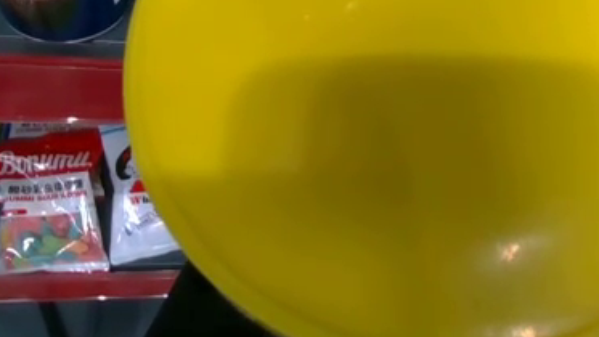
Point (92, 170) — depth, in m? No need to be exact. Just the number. 0.67
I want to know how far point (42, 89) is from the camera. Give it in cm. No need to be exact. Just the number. 29
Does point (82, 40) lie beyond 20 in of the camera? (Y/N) N.
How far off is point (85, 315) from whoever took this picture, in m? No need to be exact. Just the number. 1.02
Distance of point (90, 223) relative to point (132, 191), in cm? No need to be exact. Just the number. 6
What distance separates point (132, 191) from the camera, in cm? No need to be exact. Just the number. 67
